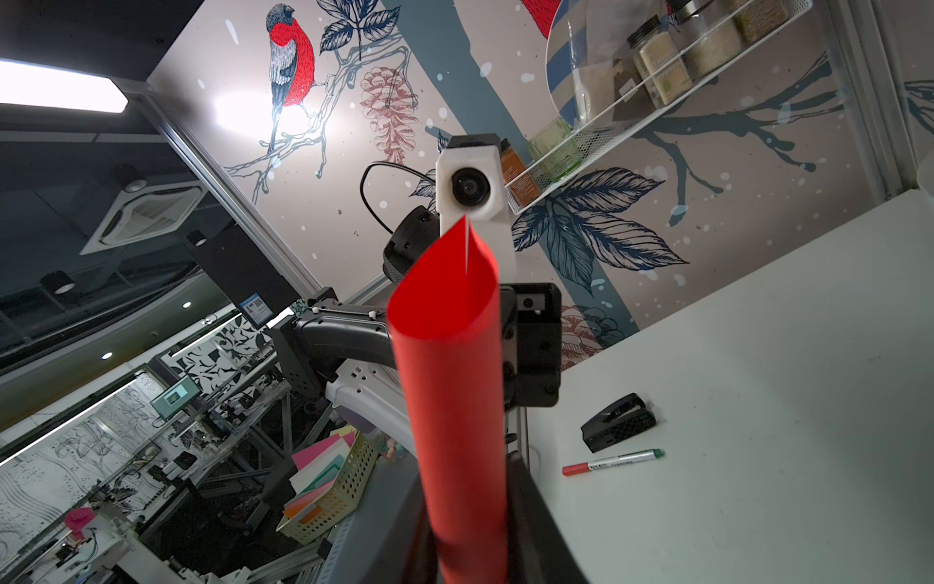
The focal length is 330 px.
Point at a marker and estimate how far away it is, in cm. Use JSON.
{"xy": [656, 453], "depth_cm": 43.8}
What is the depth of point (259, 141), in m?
0.679
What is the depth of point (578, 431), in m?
0.554
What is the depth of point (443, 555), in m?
0.072
